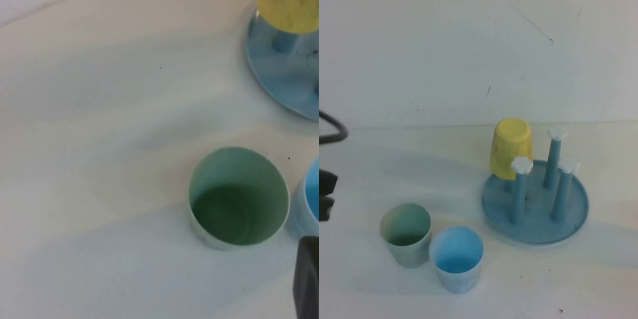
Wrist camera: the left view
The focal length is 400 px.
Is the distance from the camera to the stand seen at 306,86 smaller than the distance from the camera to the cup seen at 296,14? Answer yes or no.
No.

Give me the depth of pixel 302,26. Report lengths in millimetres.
372

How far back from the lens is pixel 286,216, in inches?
11.7

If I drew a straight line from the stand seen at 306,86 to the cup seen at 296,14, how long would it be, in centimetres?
9.1

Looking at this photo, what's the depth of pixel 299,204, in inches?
12.8

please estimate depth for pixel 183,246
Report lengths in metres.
0.372

